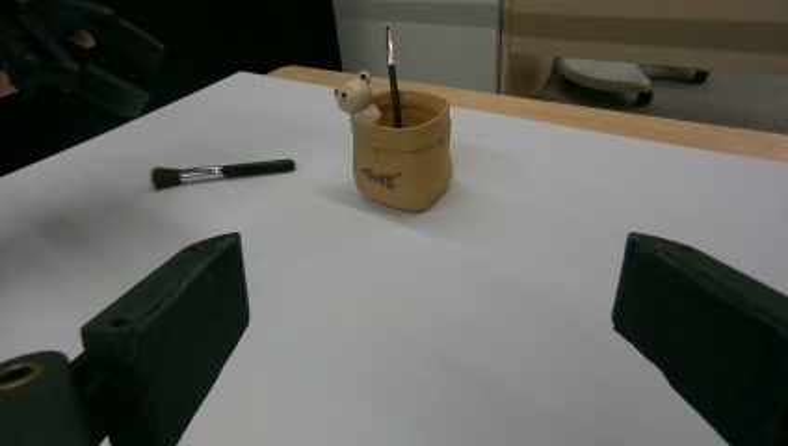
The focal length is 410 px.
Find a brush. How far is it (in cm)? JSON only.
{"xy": [168, 177], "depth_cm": 40.7}
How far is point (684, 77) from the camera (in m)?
1.841
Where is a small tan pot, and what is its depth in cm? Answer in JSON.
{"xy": [400, 155], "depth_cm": 29.8}
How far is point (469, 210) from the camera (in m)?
0.328
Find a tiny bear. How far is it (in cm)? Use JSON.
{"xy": [352, 93], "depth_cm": 29.3}
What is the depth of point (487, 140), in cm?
41.3
